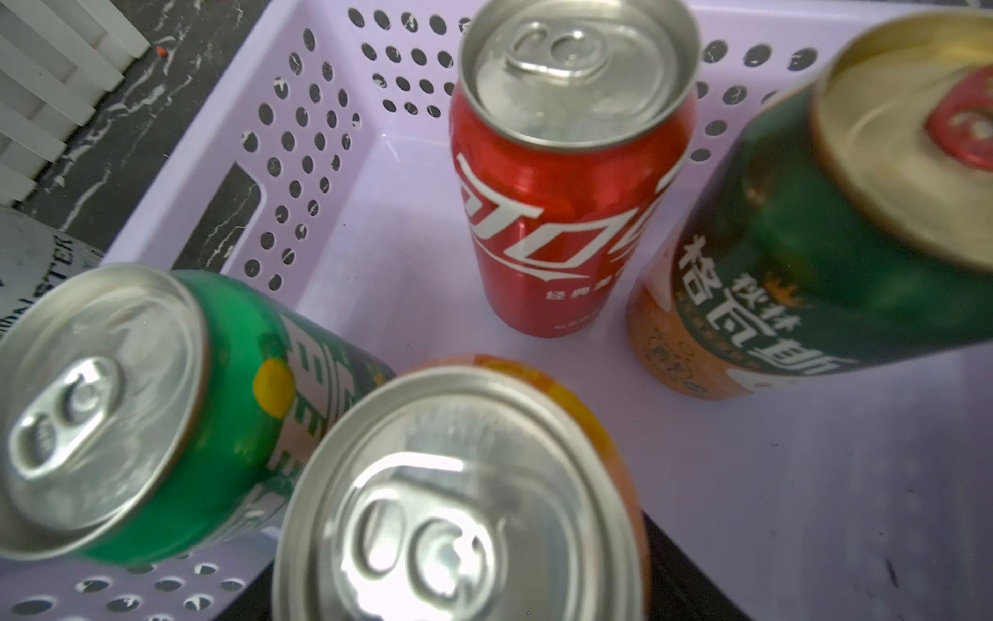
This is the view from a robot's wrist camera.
In the camera on the hand, the green can located at (177, 393) is how much up or down from the gripper center line? Answer in a sentence.
In the tool frame, the up-or-down offset from the tool line to the green can located at (177, 393) is 4.3 cm up.
Checking alignment with the lilac basket located at (818, 488): does the arm go left or right? Answer in a sentence.
Relative to the end effector, the lilac basket located at (818, 488) falls on the right.
Left or right of the claw is the green can located at (177, 393)? Answer in a sentence.
Horizontally, the green can located at (177, 393) is offset from the gripper to the left.
Let me know the depth of the red can located at (574, 104). Answer in a sentence.
The red can located at (574, 104) appears at a camera distance of 8.0 cm.
Along the approach axis, how far is the lilac basket located at (818, 488) ahead of the jaws? Answer in a sentence.
Looking down the gripper's axis, the fingertips are behind the lilac basket located at (818, 488) by 3.8 cm.
Is the red can located at (574, 104) right of the gripper or left of it? Answer in a sentence.
To grasp the red can located at (574, 104), the jaws have to slide right.
